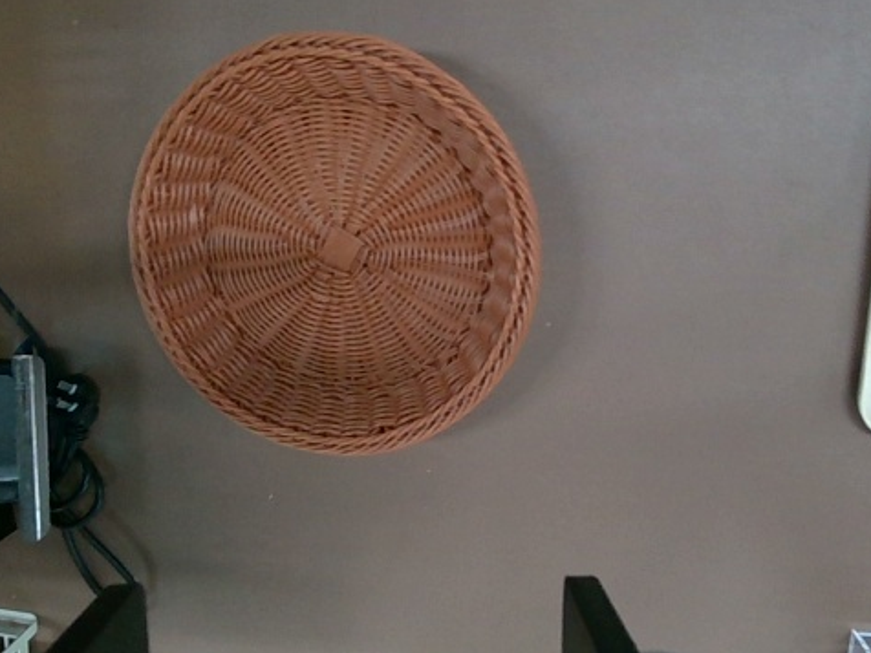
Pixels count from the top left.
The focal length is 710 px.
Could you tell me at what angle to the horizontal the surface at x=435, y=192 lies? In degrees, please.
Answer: 1°.
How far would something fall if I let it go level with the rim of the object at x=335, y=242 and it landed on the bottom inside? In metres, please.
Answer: 0.044 metres.
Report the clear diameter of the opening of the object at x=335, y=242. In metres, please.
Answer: 0.275 metres.
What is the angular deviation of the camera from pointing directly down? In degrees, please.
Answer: 16°.
